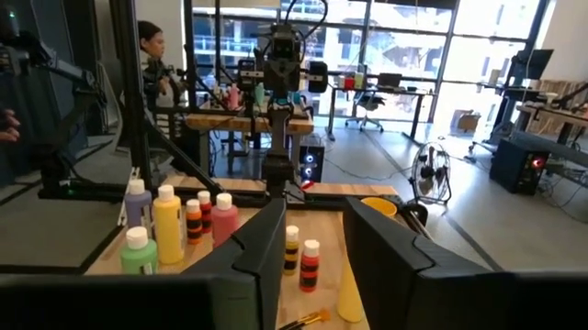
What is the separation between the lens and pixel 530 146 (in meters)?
2.933

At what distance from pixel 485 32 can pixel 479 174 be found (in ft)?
7.658

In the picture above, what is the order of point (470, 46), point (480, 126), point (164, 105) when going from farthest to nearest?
1. point (480, 126)
2. point (470, 46)
3. point (164, 105)

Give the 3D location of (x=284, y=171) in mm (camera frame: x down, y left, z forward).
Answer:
(26, 18, 803)

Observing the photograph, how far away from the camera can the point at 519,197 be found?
2.955m

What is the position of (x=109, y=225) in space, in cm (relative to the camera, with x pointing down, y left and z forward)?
(44.9, 127.1, 206.7)

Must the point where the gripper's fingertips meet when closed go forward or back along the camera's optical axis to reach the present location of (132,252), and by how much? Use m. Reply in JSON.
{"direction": "forward", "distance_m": 0.314}

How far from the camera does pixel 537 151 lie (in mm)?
2851

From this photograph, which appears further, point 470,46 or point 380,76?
point 470,46

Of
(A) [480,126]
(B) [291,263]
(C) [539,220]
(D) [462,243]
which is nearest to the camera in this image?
(B) [291,263]

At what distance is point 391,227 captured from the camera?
0.261 ft

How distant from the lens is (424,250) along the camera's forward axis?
0.067 m

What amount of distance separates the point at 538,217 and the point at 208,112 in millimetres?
2902

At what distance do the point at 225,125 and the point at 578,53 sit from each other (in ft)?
16.015

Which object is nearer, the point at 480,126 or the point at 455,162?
the point at 455,162

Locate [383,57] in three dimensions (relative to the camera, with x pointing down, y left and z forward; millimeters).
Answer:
(-1553, -1369, 4374)

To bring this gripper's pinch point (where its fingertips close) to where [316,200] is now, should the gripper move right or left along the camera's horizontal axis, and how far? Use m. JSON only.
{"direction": "right", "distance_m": 0.064}

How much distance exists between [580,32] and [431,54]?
1.785 meters

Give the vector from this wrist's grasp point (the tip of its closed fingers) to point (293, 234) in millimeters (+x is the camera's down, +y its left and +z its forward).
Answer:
(120, 6, 460)

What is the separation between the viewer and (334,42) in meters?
4.254

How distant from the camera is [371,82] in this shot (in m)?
4.092

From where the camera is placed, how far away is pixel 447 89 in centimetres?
463.5

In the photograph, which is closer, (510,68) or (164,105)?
(164,105)

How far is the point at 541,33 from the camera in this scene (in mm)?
4100

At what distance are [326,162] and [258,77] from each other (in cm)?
282.9

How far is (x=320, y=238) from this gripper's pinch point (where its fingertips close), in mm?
634

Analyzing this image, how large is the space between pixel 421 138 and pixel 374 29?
69.97 inches
